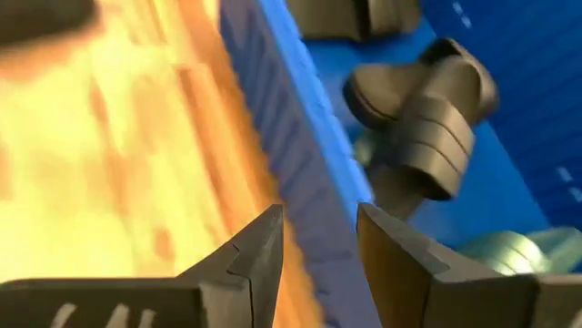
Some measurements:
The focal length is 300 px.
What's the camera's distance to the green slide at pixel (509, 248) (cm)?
30.8cm.

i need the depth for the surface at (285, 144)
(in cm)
29.7cm.

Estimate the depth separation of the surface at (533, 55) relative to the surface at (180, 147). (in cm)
6.4cm.

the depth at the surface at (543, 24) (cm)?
40.1cm.

